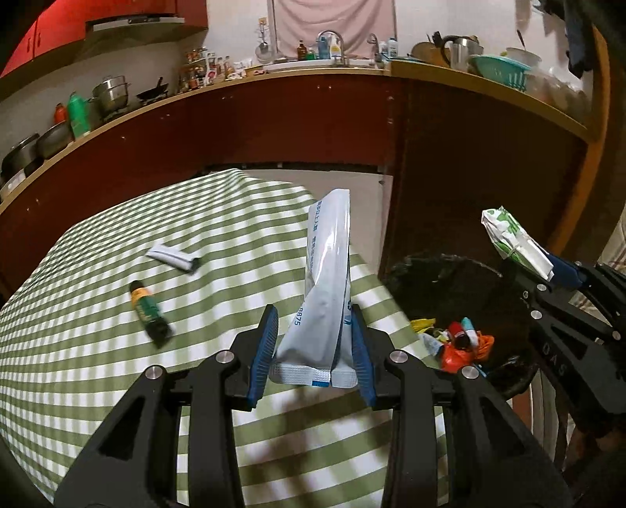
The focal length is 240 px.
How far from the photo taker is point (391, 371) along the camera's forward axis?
0.07 meters

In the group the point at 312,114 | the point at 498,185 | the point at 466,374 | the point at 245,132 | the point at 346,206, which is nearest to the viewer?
the point at 466,374

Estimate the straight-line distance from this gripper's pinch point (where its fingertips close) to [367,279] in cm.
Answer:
8.3

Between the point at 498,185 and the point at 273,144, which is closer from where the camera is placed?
the point at 498,185

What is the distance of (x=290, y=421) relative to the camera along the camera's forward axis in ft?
0.39

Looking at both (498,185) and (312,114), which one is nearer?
(498,185)

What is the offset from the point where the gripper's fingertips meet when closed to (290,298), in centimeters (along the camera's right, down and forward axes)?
(-1.8, 0.1, 5.7)

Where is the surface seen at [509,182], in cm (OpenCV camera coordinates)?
(48.9, -17.8, 43.6)

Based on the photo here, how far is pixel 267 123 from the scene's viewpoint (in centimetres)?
152.6

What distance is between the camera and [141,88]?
125.8 centimetres

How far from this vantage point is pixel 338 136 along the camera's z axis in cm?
150.6

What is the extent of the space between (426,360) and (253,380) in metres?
0.12

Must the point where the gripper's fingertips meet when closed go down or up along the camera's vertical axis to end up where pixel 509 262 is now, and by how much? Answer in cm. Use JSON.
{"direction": "up", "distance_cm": 2.9}

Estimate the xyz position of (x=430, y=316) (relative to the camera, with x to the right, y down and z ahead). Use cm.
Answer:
(17.6, 9.5, 32.5)

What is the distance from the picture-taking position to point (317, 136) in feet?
5.05

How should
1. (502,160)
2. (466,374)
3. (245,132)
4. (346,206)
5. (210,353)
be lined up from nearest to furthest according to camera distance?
1. (466,374)
2. (346,206)
3. (210,353)
4. (502,160)
5. (245,132)

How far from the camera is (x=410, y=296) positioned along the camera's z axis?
12.23 inches

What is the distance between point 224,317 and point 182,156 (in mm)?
1799

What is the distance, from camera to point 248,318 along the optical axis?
17.5cm

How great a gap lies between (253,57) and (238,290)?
89.47 inches

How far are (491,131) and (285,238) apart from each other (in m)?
0.51

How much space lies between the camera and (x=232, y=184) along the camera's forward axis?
1.189ft

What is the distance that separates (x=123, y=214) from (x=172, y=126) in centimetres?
140.5

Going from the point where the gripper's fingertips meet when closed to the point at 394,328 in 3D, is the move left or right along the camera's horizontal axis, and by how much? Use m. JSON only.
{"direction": "right", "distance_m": 0.059}

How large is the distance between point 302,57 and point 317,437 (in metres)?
2.32

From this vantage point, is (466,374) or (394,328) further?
(394,328)

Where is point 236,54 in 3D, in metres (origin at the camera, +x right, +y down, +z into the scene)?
(-0.690, -1.777, 1.519)
